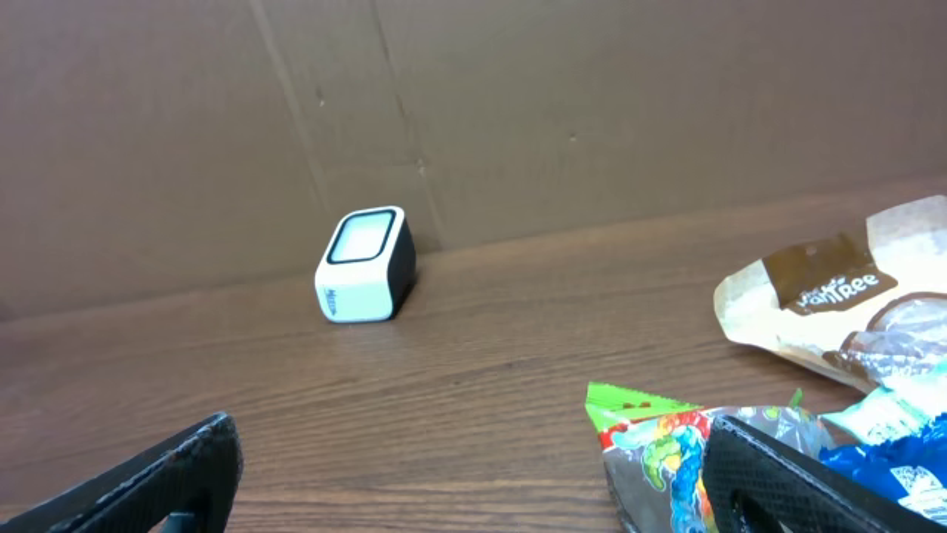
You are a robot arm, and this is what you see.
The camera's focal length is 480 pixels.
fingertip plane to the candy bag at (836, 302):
21.1 cm
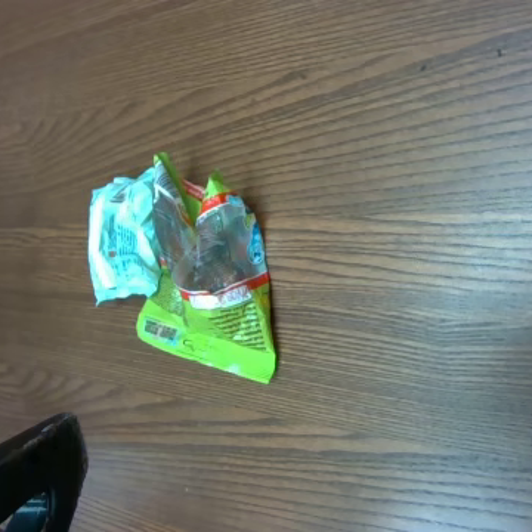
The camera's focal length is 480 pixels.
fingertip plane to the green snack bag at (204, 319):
25.4 cm
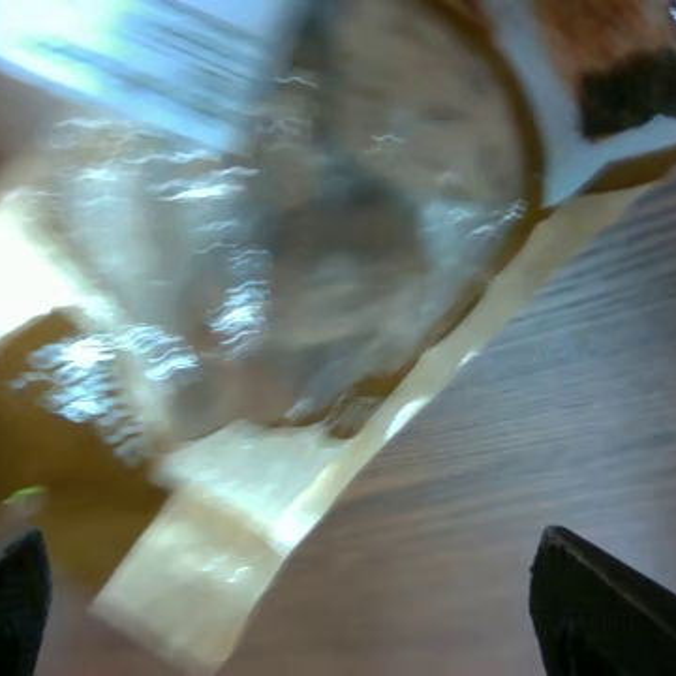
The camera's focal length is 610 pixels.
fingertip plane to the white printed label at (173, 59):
7.8 cm
